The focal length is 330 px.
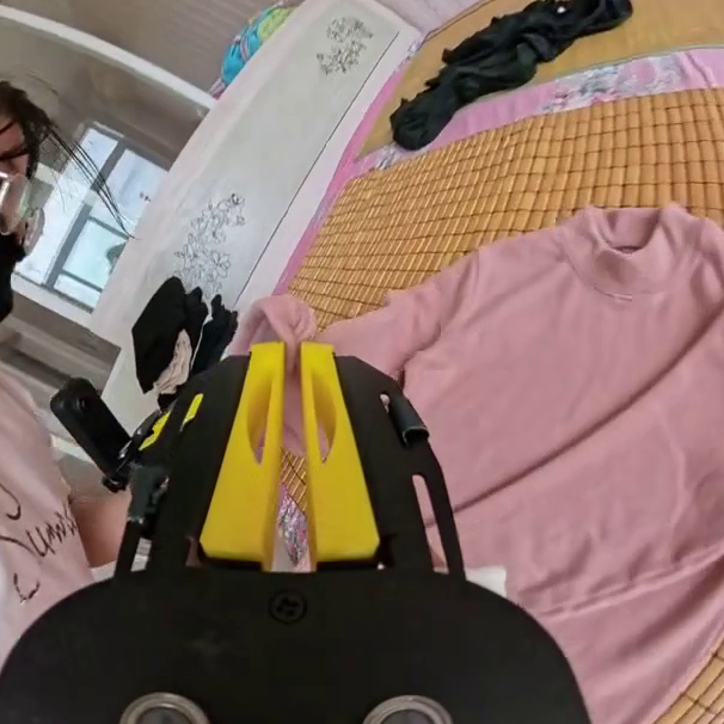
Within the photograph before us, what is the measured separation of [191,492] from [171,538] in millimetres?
11

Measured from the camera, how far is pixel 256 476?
7.0 cm

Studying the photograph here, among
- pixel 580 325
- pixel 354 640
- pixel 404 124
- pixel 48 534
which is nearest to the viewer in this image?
pixel 354 640

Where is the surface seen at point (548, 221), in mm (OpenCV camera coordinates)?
(256, -177, 391)

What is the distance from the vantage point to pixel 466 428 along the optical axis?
357 mm

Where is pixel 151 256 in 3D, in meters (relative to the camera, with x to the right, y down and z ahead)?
(-0.635, -0.326, 0.845)

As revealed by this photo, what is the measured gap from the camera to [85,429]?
0.240 metres

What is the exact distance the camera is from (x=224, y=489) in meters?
0.066

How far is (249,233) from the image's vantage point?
3.177 ft

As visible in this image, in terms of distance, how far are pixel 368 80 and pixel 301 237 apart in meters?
0.695

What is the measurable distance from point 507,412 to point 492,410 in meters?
0.016

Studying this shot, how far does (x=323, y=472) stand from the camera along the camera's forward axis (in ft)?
0.244

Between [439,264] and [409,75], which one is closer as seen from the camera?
[439,264]

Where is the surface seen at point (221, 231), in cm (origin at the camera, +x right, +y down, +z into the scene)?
(-42.9, -41.3, 92.6)

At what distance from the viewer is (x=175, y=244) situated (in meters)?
0.870

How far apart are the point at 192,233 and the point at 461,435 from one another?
94.6cm

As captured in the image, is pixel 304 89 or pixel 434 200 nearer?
pixel 434 200

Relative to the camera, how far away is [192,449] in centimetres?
7.1

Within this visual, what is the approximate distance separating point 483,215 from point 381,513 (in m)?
0.529

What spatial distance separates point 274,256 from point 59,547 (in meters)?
0.989

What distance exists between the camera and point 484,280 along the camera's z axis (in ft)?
1.287

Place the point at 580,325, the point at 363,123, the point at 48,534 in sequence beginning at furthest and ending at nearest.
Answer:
the point at 363,123
the point at 580,325
the point at 48,534

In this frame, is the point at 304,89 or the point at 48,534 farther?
the point at 304,89
